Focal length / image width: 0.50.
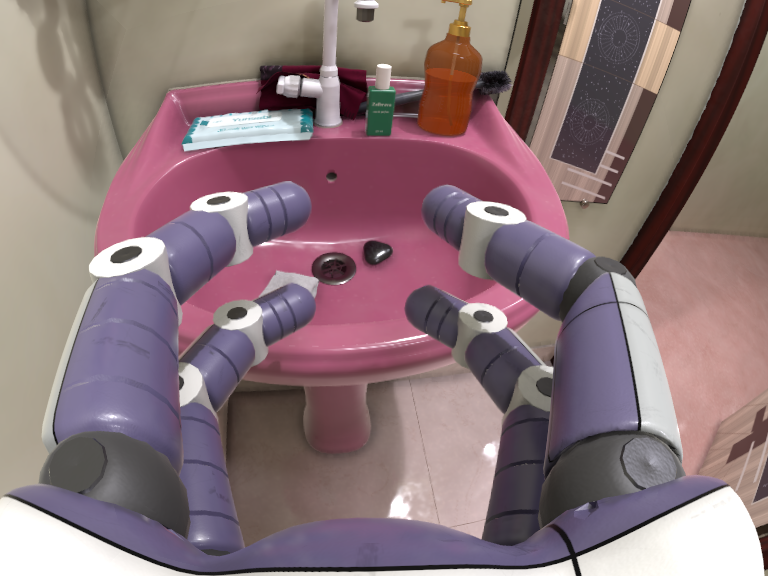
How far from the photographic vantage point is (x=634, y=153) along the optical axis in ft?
2.140

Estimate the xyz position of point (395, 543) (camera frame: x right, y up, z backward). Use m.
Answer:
(0.001, -0.030, -0.038)

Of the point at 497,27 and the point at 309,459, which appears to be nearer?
the point at 497,27

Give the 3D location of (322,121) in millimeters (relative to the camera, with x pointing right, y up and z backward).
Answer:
(-82, 223, -474)

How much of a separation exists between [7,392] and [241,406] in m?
0.905

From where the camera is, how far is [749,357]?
4.510 feet

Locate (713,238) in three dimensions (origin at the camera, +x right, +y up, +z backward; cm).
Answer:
(245.7, 36.9, -208.4)

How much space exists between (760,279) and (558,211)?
2990 millimetres

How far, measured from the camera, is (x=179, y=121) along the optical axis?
453mm

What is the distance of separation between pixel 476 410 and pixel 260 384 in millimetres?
687

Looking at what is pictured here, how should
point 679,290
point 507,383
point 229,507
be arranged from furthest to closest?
point 679,290
point 507,383
point 229,507

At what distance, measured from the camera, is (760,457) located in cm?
66.9

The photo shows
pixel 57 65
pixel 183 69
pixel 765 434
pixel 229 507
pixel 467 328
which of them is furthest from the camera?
pixel 765 434

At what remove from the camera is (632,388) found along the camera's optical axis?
2.52 inches

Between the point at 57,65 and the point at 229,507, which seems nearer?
the point at 229,507

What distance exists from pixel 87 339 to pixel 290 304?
0.425 feet

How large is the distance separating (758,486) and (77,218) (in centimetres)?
158.9

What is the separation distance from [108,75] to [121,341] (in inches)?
22.85

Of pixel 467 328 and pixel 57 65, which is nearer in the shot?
pixel 467 328

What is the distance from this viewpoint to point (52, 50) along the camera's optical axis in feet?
0.888

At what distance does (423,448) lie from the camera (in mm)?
1067

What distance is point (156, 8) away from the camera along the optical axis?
351 millimetres

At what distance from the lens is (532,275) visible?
0.419ft
